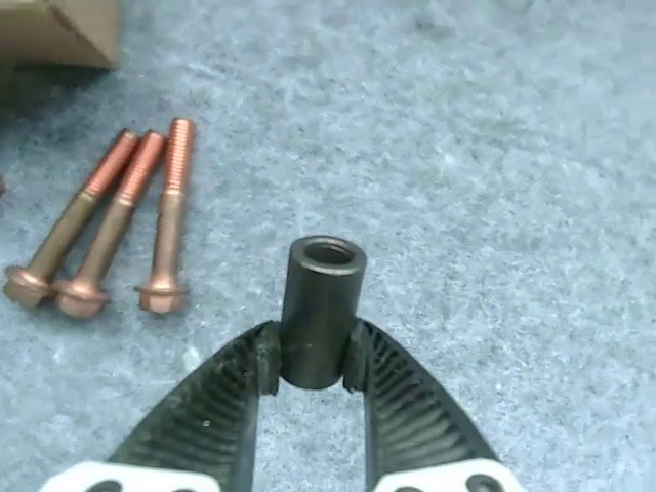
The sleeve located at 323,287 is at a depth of 10.6 centimeters.
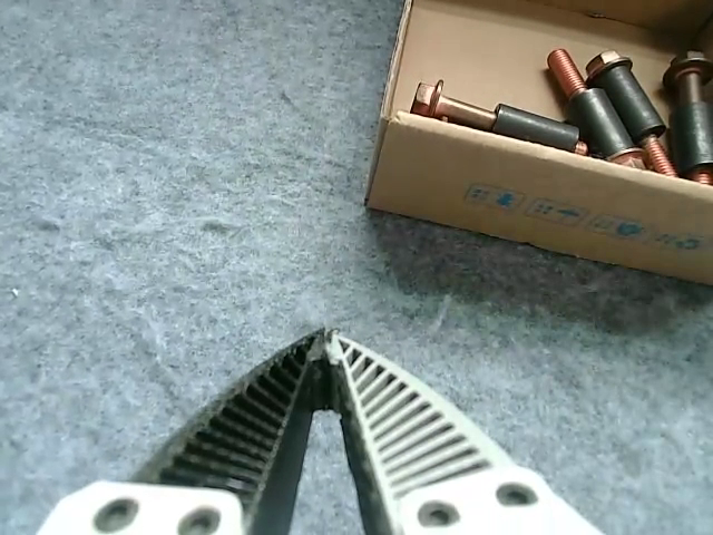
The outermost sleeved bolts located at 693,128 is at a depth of 21.4 centimeters.
